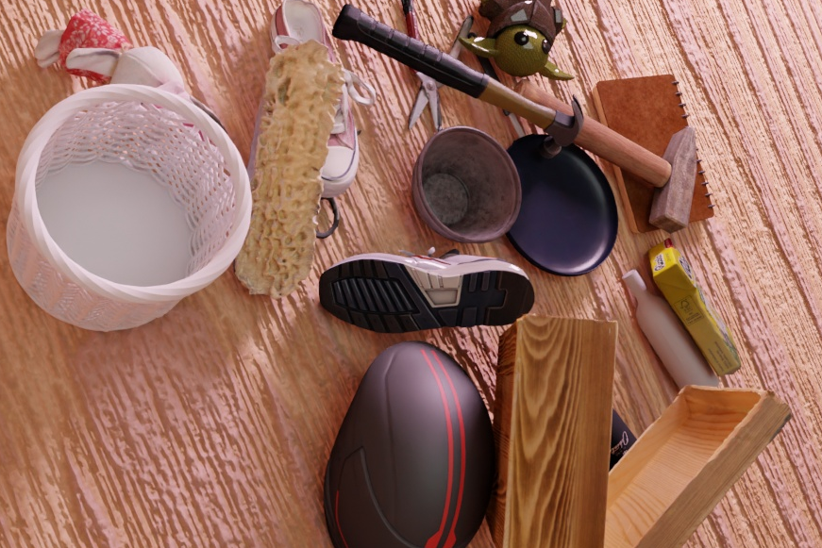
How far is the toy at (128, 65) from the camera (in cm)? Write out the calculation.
Edges: (35, 58), (218, 119)
Physical size ≈ 19.3 cm
Size in pixels = √((218 - 35)² + (119 - 58)²) = 193 px
Focal length ≈ 870 px
Depth = focal length × physical size / size in pixels = 870 × 19.3 / 193 = 87.0 cm
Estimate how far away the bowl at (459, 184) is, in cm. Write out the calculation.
Edges: (464, 126), (464, 243)
Physical size ≈ 14.3 cm
Size in pixels = 243 - 126 = 117 px
Depth = focal length × physical size / size in pixels = 870 × 14.3 / 117 = 106.3 cm
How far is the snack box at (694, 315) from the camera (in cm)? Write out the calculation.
Edges: (656, 245), (730, 374)
Physical size ≈ 20.5 cm
Size in pixels = √((730 - 656)² + (374 - 245)²) = 149 px
Depth = focal length × physical size / size in pixels = 870 × 20.5 / 149 = 119.7 cm
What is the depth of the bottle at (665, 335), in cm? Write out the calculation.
Edges: (624, 274), (700, 386)
Physical size ≈ 18.6 cm
Size in pixels = √((700 - 624)² + (386 - 274)²) = 135 px
Depth = focal length × physical size / size in pixels = 870 × 18.6 / 135 = 119.9 cm
